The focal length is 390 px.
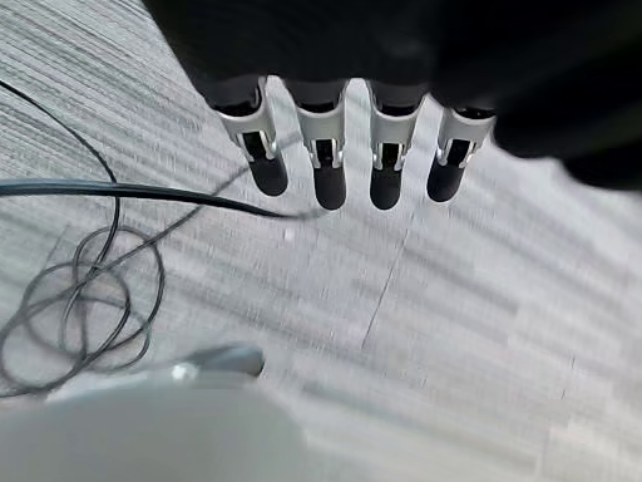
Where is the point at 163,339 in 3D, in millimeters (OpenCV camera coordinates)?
(-224, 143, 578)

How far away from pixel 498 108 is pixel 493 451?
0.818 metres

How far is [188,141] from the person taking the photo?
0.621 m

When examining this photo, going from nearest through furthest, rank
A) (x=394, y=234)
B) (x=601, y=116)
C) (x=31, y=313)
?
(x=601, y=116)
(x=31, y=313)
(x=394, y=234)

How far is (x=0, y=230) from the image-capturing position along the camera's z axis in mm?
546

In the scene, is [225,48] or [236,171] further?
[236,171]

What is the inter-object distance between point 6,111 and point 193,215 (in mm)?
259

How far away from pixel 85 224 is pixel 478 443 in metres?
0.749

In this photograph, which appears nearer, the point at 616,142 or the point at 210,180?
the point at 616,142

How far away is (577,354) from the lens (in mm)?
793

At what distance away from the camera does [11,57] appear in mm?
573

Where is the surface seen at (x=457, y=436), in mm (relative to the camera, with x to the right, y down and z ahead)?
(252, 363, 687)

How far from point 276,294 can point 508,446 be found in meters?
0.551

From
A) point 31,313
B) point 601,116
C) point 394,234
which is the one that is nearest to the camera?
point 601,116

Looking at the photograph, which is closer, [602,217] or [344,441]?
[344,441]

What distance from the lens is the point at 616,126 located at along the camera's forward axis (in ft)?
0.245

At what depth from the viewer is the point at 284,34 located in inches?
2.73

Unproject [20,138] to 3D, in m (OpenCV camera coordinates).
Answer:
(-0.391, -0.132, 0.565)

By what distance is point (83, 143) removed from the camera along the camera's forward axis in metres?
0.583

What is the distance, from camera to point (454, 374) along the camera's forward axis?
0.697 m

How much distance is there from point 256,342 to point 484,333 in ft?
1.421

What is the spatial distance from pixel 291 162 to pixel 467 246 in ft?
1.186

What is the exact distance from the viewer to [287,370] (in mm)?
615
